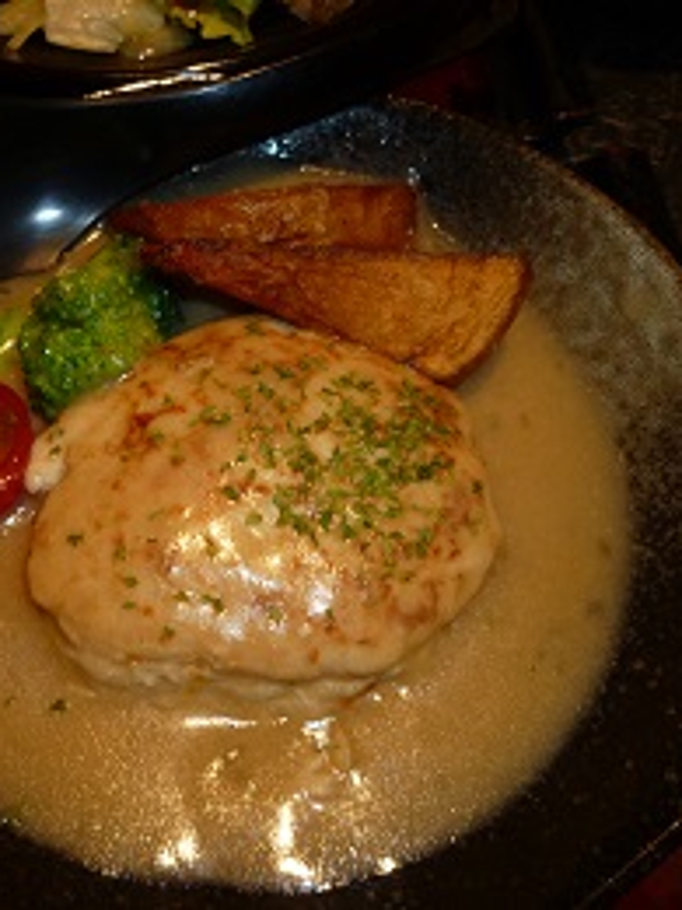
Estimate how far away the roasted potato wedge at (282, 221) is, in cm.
23.6
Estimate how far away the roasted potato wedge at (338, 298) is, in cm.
22.3
